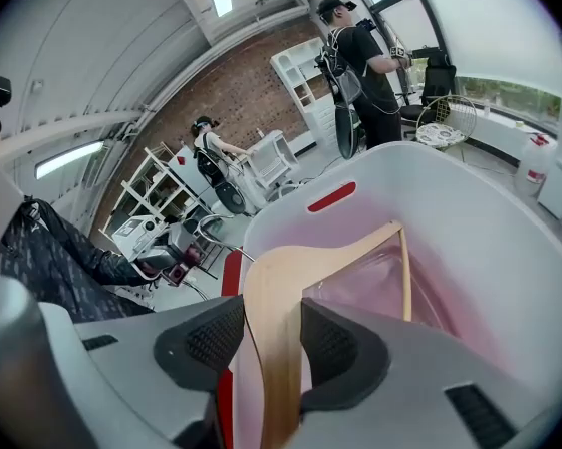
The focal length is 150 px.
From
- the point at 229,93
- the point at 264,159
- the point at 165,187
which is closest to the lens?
the point at 264,159

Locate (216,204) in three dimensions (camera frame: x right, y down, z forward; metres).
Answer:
(-1.215, -0.368, 2.703)

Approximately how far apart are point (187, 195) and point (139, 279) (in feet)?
11.864

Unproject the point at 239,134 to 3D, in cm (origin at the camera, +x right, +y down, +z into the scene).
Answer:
(-84.2, -185.4, 279.2)

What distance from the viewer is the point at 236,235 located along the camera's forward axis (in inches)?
94.09

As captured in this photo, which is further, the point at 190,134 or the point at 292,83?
the point at 190,134

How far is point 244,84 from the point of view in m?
2.228

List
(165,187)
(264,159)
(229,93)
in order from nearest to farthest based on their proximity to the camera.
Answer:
1. (264,159)
2. (229,93)
3. (165,187)

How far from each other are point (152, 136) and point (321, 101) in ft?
11.662

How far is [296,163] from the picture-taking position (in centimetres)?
270.5

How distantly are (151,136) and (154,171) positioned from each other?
2.658 ft

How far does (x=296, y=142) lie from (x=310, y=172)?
1.145m

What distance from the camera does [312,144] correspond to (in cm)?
317.1

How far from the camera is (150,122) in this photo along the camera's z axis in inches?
84.95

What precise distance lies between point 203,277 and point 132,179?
2.500 m

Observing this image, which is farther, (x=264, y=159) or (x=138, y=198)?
(x=138, y=198)

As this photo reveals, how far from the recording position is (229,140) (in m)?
2.816

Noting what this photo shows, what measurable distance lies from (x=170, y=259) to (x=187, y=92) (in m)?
3.609

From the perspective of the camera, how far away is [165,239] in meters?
0.228

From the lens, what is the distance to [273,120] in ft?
9.043

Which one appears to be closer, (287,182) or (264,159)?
(264,159)

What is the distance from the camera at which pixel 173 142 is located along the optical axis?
2.545 metres

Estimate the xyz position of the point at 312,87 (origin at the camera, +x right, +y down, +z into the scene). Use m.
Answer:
(0.659, -2.695, 2.371)
